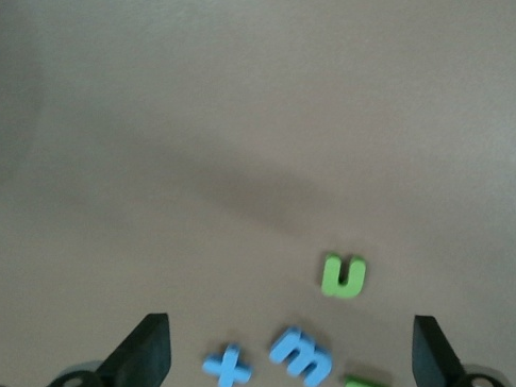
How far should the hand move laterally to line up with the small green letter at (348, 289)? A rough figure will do. Write numbers in words.

right by three centimetres

Looking down the gripper's axis, how far ahead of the tips is the small green letter at (348, 289)? A rough figure will do. Write numbers in words.

eight centimetres

